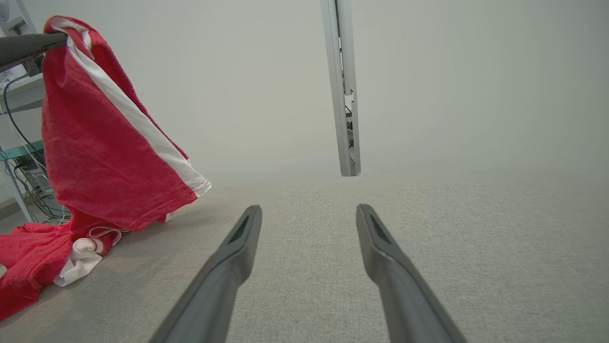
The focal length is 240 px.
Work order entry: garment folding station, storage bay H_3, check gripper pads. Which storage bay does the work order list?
Bay H_3.

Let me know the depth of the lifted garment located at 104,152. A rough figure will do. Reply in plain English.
I'd say 0.28 m.

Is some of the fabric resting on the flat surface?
Yes, the lower part of it lies on the surface.

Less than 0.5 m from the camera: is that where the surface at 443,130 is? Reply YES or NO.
NO.

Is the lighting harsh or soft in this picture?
Soft and fairly even.

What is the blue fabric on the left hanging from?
It's red, not blue, and hangs from a dark gripper or arm.

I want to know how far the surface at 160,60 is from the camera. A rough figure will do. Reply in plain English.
I'd say 0.70 m.

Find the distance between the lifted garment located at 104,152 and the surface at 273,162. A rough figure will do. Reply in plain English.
approx 0.53 m

